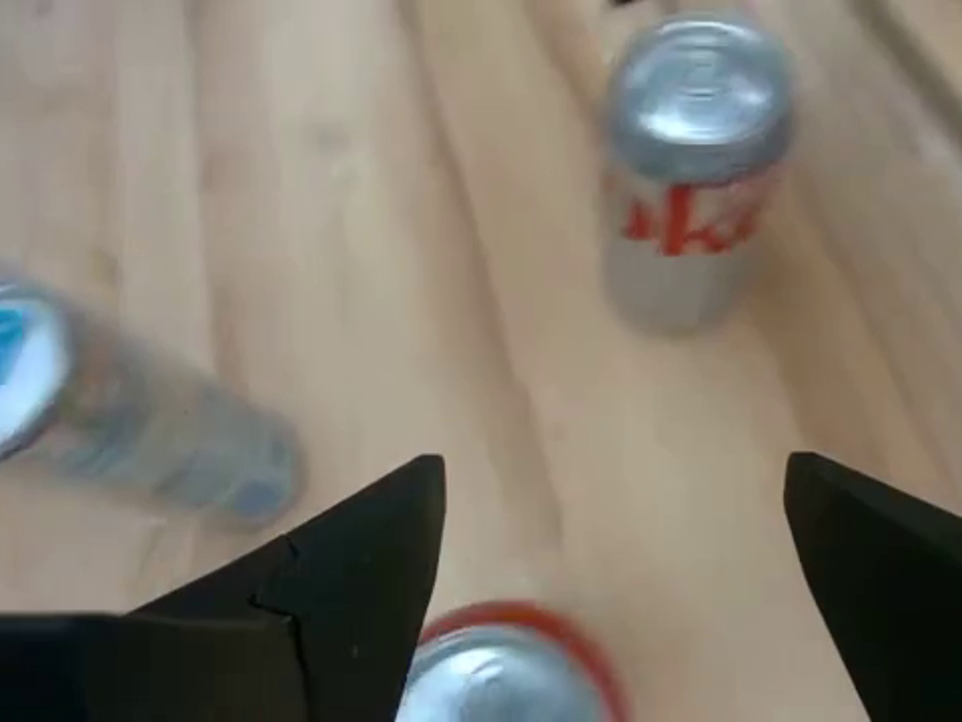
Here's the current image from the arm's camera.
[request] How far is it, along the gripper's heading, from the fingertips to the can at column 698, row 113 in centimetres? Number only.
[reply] 11.6
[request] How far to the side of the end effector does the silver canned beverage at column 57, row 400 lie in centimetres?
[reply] 13.9 to the left
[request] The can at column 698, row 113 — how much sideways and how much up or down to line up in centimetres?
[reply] 3.0 to the right and 5.8 up
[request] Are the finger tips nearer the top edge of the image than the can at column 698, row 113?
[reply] no
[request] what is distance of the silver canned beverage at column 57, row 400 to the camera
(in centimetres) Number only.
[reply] 16.4
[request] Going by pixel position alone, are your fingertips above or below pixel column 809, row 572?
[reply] above
